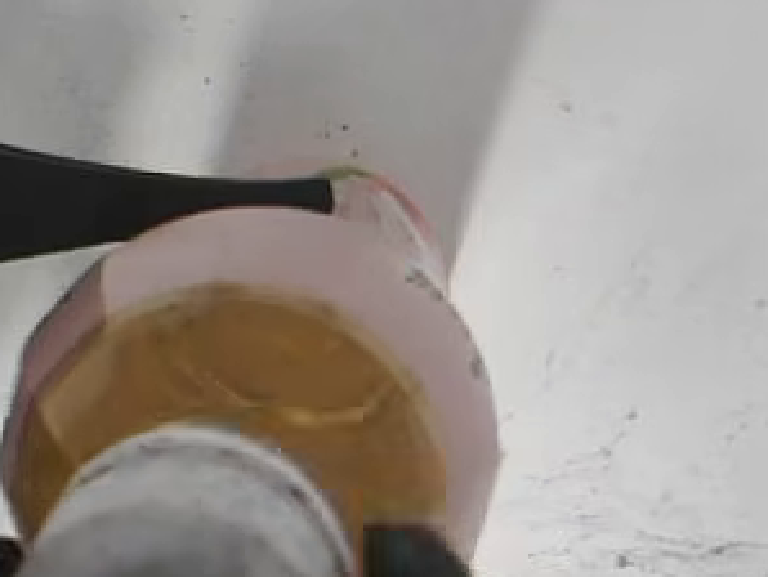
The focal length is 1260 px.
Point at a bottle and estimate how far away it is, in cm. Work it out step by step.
Pixel: (259, 382)
Edge pixels: (11, 506), (488, 500)
Span in the image = √((488 − 11)² + (506 − 500)²) = 477 px
Real span ≈ 5.9 cm
Depth = focal length × real span ÷ span in the image = 1260 × 5.9 ÷ 477 = 15.6 cm
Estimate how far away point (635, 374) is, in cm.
31.1
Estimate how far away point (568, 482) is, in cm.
32.0
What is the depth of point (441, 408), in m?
0.146
